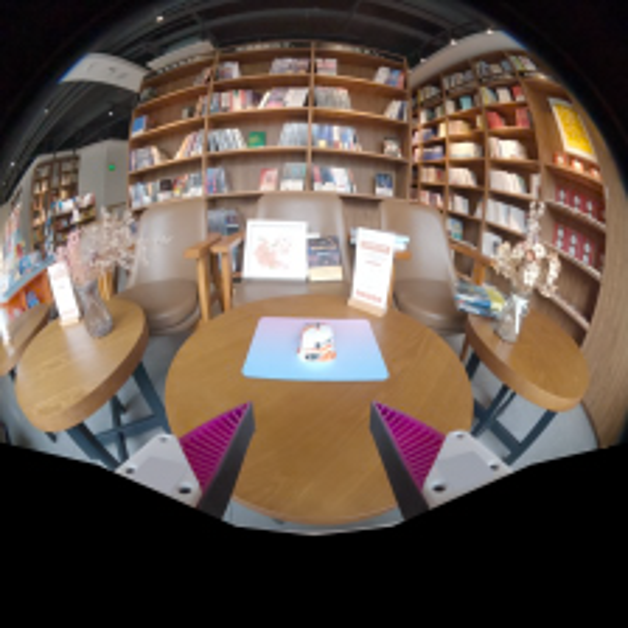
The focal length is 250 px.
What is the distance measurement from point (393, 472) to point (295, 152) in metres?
2.24

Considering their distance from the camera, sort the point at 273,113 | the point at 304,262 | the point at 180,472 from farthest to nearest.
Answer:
the point at 273,113, the point at 304,262, the point at 180,472

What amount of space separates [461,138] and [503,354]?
297.9 cm

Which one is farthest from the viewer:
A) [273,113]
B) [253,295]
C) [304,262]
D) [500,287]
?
[500,287]

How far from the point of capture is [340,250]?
3.636 ft

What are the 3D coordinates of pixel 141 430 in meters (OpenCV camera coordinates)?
(-0.636, 0.432, 0.650)

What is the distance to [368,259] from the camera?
59.2cm

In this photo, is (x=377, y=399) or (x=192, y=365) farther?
(x=192, y=365)

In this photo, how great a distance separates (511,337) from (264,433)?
0.65 m

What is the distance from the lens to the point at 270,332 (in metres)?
0.53

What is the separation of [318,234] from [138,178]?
201.1cm

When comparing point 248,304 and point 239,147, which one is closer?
point 248,304

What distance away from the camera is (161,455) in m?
0.08

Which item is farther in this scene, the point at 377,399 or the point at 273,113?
the point at 273,113

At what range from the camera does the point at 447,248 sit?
121.2 cm

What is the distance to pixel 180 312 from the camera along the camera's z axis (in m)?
0.82

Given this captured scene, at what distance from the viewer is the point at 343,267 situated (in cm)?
110.3

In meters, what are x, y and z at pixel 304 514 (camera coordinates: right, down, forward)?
(-0.011, 0.227, 0.205)

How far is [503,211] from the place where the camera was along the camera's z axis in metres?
1.66

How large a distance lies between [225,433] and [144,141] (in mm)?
2696

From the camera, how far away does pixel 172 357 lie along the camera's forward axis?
118.8 centimetres

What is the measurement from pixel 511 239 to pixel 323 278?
211.8cm

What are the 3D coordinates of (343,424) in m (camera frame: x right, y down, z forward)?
(0.042, 0.161, 0.328)
